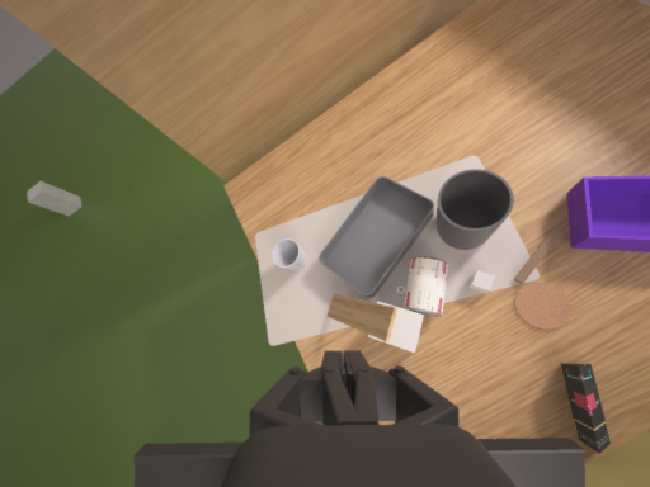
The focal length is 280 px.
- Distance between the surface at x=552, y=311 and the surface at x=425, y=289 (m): 0.24 m
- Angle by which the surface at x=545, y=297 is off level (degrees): 0 degrees
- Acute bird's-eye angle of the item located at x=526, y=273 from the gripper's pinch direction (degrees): 48 degrees
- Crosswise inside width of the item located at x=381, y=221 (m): 0.15 m
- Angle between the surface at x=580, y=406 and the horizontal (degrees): 90 degrees
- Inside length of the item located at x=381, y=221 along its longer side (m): 0.25 m
